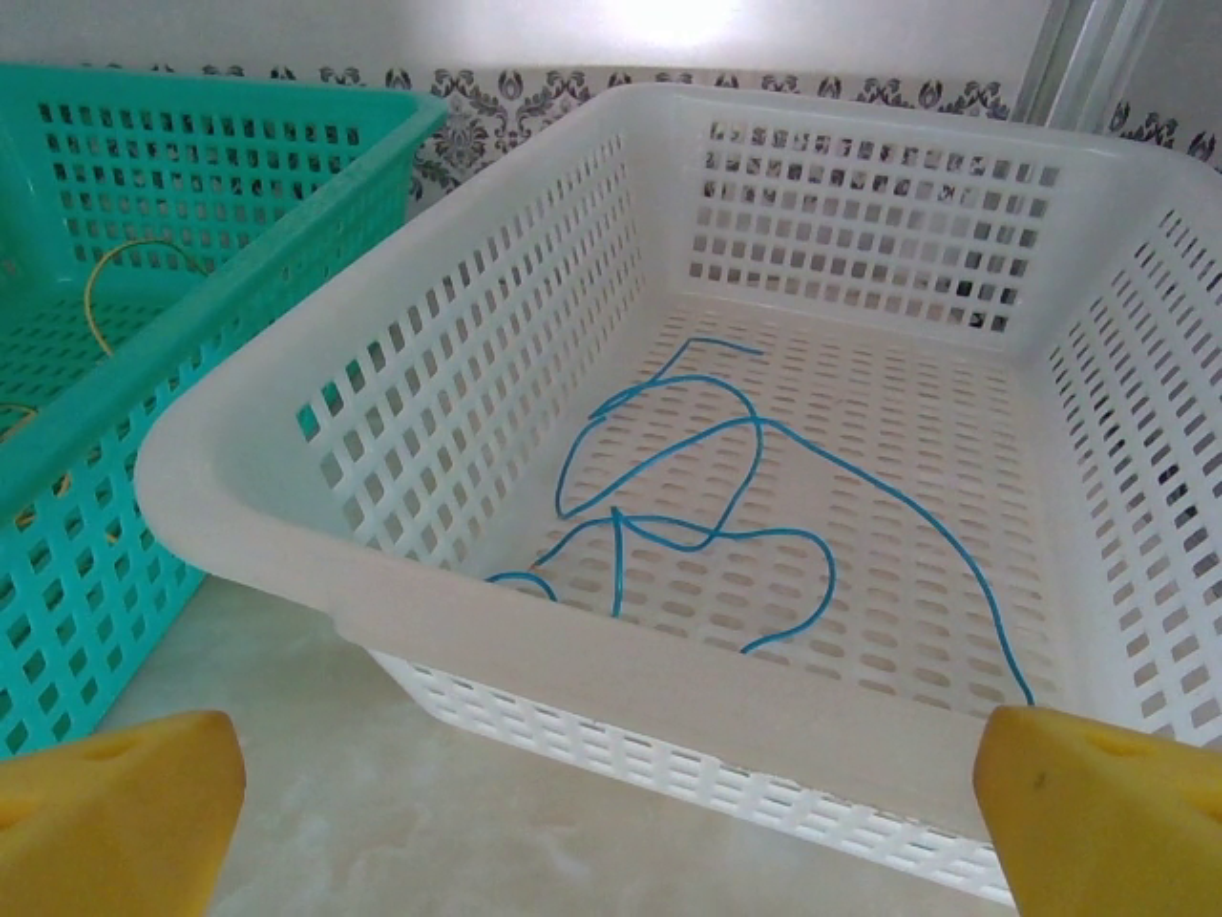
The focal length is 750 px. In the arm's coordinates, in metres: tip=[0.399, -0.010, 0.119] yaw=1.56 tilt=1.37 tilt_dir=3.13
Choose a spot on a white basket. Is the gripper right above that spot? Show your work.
White basket: pixel (384, 480)
Going straight down, the gripper lands: below the image
Gap right in the image ≈ -0.063 m
Gap up in the image ≈ 0.112 m
Image right, in the arm's axes = (cos(yaw), sin(yaw)) = (cos(1.56), sin(1.56)) = (0.011, 1.000)
Image up, in the arm's axes = (-sin(yaw), cos(yaw)) = (-1.000, 0.011)
Move = gap right · image right + gap up · image up = -0.063 · (0.011, 1.000) + 0.112 · (-1.000, 0.011) = (-0.113, -0.062) m
Target = tip + move = (0.399, -0.010) + (-0.113, -0.062) = (0.286, -0.072) m
Length of the move = √((-0.113)² + (-0.062)²) = 0.129 m
Lined up (within 0.02 m)? 0.129 ≥ 0.02, so no
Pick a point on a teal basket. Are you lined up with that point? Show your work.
Teal basket: pixel (115, 480)
Going straight down, the gripper lands: below the image
Gap right in the image ≈ -0.118 m
Gap up in the image ≈ 0.086 m
Image right, in the arm's axes = (cos(yaw), sin(yaw)) = (cos(1.56), sin(1.56)) = (0.011, 1.000)
Image up, in the arm's axes = (-sin(yaw), cos(yaw)) = (-1.000, 0.011)
Move = gap right · image right + gap up · image up = -0.118 · (0.011, 1.000) + 0.086 · (-1.000, 0.011) = (-0.087, -0.117) m
Target = tip + move = (0.399, -0.010) + (-0.087, -0.117) = (0.312, -0.127) m
Length of the move = √((-0.087)² + (-0.117)²) = 0.146 m
Lined up (within 0.02 m)? 0.146 ≥ 0.02, so no
